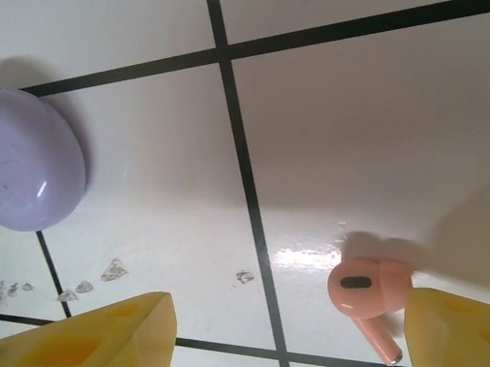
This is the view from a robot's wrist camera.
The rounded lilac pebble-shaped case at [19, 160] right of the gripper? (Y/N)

N.

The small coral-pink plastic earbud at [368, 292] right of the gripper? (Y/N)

Y.

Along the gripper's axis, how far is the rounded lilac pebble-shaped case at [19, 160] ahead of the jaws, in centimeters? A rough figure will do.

4 centimeters.

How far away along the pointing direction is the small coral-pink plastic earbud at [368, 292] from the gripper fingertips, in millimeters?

10 millimeters.

